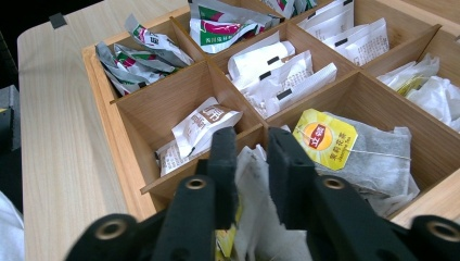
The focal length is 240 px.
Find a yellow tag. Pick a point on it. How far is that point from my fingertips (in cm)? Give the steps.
Where the fingertips would meet: pixel (248, 144), depth ≈ 11.2 cm
Yellow tag: pixel (324, 135), depth ≈ 13.2 cm
Ahead = object depth − fingertip depth = 13.2 − 11.2 = 2.0 cm
Right of the fingertips ≈ 4.5 cm
Down from the fingertips ≈ -0.4 cm
Straight-line distance = √(ahead² + right² + down²) = √(2.0² + 4.5² + (-0.4)²) = 4.9 cm
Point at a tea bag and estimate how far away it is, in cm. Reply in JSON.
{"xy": [375, 170], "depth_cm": 12.3}
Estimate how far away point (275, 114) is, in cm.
12.9
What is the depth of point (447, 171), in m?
0.12
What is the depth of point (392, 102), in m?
0.13
